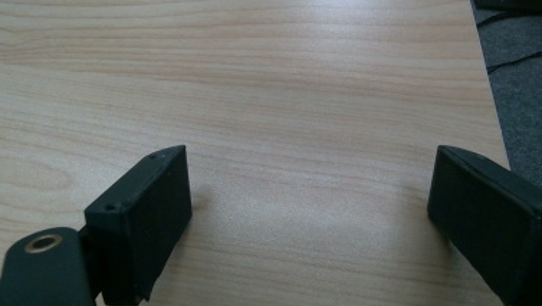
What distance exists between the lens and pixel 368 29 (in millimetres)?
141

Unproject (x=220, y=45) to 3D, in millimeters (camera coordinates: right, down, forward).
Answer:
(-22, -48, 139)

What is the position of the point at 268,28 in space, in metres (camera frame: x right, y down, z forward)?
(-0.001, -0.058, 0.143)

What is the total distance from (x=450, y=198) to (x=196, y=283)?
0.247 ft

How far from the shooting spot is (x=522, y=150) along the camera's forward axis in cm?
91.3

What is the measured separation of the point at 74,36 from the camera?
0.14 meters

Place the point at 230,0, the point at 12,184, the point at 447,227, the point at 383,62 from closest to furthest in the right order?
1. the point at 447,227
2. the point at 12,184
3. the point at 383,62
4. the point at 230,0

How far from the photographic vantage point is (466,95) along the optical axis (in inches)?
4.80

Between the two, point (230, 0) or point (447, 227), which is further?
point (230, 0)

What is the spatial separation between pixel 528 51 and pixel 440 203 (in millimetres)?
1401

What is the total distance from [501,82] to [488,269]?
124.6 centimetres

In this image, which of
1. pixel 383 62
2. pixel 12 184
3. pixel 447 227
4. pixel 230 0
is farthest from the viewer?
pixel 230 0

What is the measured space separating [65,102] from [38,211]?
0.147 ft

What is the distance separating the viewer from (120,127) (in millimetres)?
120

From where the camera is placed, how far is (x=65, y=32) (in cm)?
14.5

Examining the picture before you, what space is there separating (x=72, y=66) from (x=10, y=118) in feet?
0.10

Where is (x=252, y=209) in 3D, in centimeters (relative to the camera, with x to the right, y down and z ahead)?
(-0.6, 1.8, 10.4)

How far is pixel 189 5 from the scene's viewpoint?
0.15 m

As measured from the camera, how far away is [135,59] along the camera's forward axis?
136 millimetres

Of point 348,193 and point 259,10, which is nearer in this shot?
point 348,193

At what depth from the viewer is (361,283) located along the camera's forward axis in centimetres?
9.2

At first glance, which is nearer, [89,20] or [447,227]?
[447,227]

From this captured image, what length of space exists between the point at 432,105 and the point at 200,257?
0.10 m
